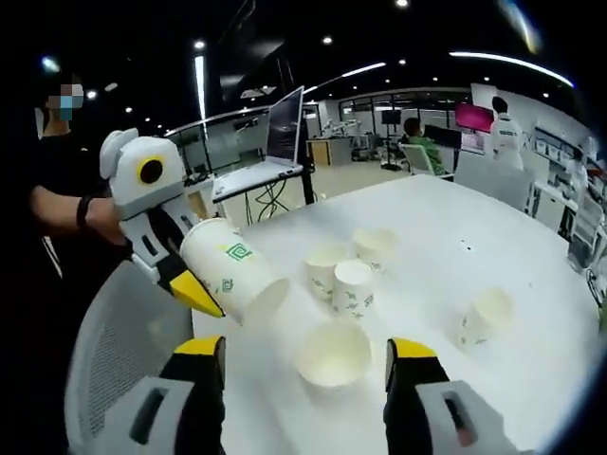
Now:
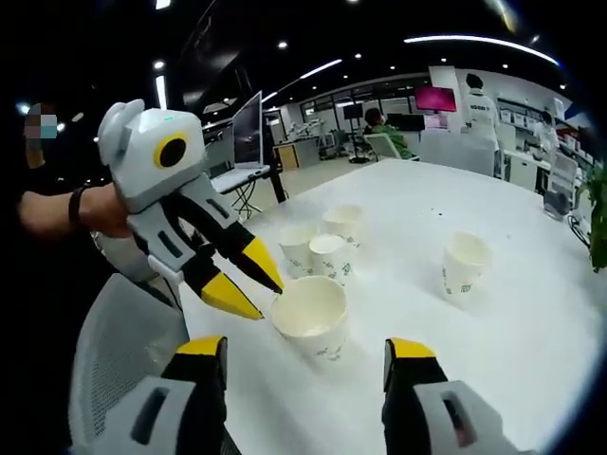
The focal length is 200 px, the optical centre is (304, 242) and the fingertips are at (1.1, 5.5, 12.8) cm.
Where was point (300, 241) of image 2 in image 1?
[325, 263]
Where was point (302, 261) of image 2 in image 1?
[324, 282]
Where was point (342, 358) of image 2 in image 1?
[349, 392]
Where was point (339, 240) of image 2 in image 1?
[367, 270]
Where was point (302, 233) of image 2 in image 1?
[328, 253]
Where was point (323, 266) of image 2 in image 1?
[346, 296]
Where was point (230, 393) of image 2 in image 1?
[228, 393]
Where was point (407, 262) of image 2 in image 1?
[429, 301]
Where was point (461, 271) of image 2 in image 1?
[481, 325]
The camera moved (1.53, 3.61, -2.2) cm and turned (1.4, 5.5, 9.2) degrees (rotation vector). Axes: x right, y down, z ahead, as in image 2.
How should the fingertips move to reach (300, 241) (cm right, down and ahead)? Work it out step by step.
In image 1: (325, 263)
Lens distortion: small
With the camera's turn undone = (325, 263) rotated by (-1.4, -5.5, -9.2) degrees = (309, 266)
Disparity in y = 266 − 241 = 25 px
Pixels from centre = 266 − 242 = 24 px
Depth = (focal length × move down − pixels from centre × move ahead) / disparity = (200 × 3.61 − 24 × (-2.2)) / 25 = (722 − (-52.8)) / 25 = 774.8 / 25 = 31.0 cm
Right of the camera = (x − centre x) × depth / focal length = (300 − 304) × 31.0 / 200 = -0.6 cm
Down from the camera = (y − centre y) × depth / focal length = (241 − 242) × 31.0 / 200 = -0.2 cm
From the fingertips = (right, down, depth) − fingertips = (-0.6, -0.2, 31.0) − (1.1, 5.5, 12.8) = (-1.7, -5.7, 18.2) cm
Between the fingers? no
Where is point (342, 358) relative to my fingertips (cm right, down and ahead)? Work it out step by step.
In image 1: (349, 392)
Lens distortion: too large to triangulate
Estimated depth ≈ 21.0 cm
Right of the camera ≈ 4.7 cm
Down from the camera ≈ 14.1 cm
From the fingertips = (right, down, depth) − fingertips = (4.7, 14.1, 21.0) − (1.1, 5.5, 12.8) = (3.6, 8.6, 8.2) cm
Between the fingers? no
